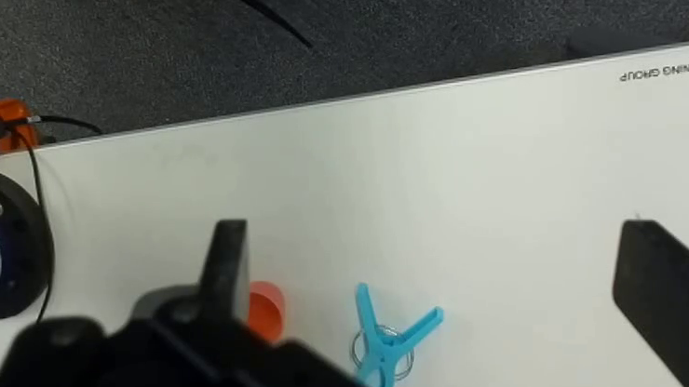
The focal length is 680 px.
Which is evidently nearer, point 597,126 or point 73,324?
point 73,324

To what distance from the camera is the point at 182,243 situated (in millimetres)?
662

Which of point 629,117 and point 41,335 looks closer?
point 41,335

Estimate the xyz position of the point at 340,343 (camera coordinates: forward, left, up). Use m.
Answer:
(0.667, 0.005, -0.144)

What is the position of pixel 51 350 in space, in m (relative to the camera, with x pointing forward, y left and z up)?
(0.102, 0.044, -0.024)

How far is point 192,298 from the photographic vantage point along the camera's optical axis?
11.9cm

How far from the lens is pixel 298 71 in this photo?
1.374 metres

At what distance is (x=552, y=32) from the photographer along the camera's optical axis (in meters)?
1.285

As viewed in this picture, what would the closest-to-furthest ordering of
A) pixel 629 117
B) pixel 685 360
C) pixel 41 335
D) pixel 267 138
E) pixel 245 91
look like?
1. pixel 41 335
2. pixel 685 360
3. pixel 629 117
4. pixel 267 138
5. pixel 245 91

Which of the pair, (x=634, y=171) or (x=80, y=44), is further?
(x=80, y=44)

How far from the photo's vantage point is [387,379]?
656 mm

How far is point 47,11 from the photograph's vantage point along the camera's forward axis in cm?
142.7

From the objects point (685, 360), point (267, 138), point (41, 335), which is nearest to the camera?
point (41, 335)

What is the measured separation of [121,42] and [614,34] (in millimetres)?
982

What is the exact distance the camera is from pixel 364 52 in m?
1.340

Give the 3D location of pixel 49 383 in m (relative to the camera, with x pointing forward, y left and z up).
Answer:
(0.095, 0.042, -0.027)

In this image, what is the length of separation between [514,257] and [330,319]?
0.593 feet

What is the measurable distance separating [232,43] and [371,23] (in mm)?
291

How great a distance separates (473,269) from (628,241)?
47.5 cm

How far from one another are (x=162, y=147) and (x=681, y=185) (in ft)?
1.492

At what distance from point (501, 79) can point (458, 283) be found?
18.7 centimetres

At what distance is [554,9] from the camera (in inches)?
50.10

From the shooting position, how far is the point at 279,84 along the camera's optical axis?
1388 millimetres
